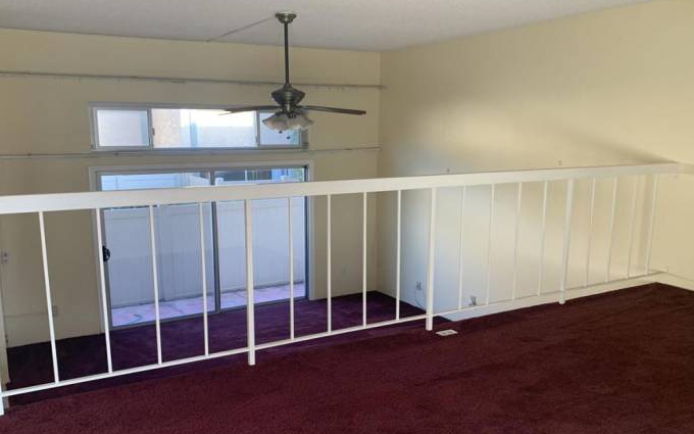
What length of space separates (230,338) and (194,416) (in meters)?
4.25

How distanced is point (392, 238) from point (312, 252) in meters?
1.16

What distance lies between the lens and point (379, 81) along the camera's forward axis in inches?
300

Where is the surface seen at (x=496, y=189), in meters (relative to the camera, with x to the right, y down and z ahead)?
(1.62, -0.30, 5.81)

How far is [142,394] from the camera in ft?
7.27

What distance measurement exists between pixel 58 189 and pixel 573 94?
5372 mm

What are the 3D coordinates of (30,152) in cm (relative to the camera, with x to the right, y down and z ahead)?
(-341, -69, 556)

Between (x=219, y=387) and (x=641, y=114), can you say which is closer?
(x=219, y=387)

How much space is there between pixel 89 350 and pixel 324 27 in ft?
14.1

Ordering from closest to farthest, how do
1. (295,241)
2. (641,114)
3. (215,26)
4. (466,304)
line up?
1. (641,114)
2. (215,26)
3. (466,304)
4. (295,241)

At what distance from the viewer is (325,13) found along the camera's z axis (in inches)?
185

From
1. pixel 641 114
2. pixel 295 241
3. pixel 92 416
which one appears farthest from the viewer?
pixel 295 241

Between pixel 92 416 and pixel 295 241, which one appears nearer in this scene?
pixel 92 416

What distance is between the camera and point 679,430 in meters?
2.01

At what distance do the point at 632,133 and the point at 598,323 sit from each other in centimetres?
203

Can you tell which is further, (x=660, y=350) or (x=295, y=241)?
(x=295, y=241)

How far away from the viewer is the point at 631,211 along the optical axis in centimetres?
437

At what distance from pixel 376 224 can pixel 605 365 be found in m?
5.44

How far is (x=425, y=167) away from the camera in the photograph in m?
6.88

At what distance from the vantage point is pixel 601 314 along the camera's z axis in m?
3.28

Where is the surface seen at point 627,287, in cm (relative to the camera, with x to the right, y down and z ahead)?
(202, 51, 389)

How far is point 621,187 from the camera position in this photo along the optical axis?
4461mm

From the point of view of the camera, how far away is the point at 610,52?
455 cm
